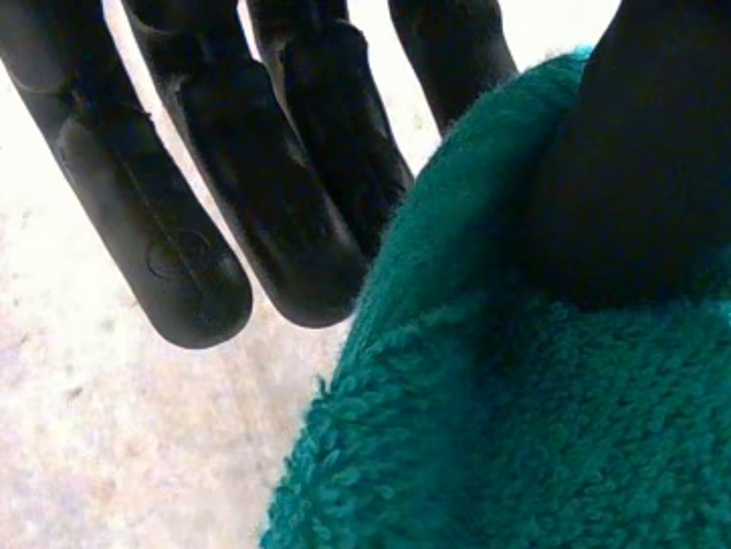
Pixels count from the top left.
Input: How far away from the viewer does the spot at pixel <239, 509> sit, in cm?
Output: 67.2
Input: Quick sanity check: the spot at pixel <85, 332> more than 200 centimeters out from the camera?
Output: No.
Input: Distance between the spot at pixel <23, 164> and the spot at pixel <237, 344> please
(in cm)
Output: 23.8
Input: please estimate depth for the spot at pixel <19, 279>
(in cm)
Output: 67.5
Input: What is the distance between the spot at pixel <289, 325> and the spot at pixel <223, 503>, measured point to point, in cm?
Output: 16.8
